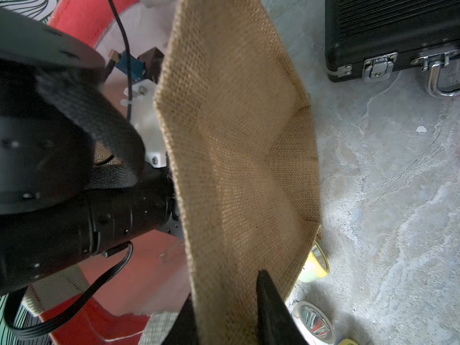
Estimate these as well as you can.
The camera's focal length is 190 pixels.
The black case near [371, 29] sits 0.257 metres from the gripper's fingertips.
